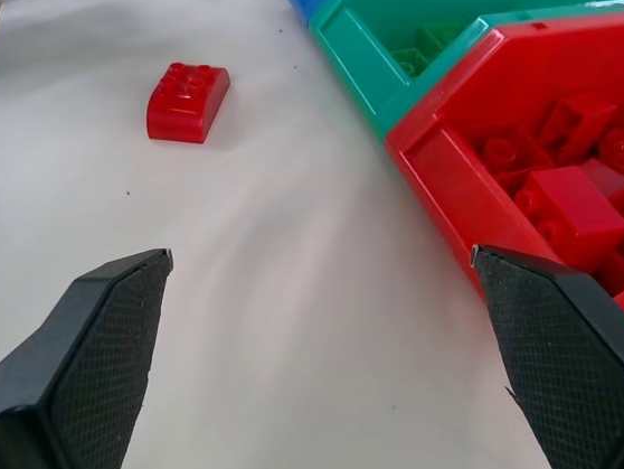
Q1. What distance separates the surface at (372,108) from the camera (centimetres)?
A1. It's 22.8 cm away.

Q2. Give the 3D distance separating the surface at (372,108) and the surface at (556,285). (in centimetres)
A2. Approximately 17.2 cm.

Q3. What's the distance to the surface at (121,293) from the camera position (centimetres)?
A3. Its depth is about 7.4 cm.

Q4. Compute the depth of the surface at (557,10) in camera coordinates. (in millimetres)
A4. The depth is 194 mm.

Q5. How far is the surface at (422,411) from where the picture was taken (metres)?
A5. It's 0.156 m away.

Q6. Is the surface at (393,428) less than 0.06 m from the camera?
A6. No.

